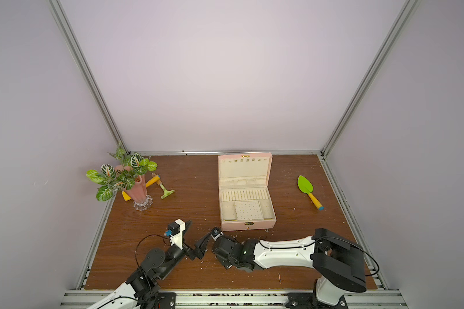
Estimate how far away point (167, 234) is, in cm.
63.7
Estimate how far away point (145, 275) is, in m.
0.642
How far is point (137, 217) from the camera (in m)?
0.988
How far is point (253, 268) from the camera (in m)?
0.611
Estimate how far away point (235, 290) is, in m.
0.787
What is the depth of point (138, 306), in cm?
62.2
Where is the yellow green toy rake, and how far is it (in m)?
(166, 193), 1.053 m
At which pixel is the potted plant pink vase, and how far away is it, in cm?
(128, 176), 87.4 cm
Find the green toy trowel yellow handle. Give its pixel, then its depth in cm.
(304, 185), 109.1 cm
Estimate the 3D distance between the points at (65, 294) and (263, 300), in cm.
73.6
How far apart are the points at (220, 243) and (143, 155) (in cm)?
83.1
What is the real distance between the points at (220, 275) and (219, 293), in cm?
6.2
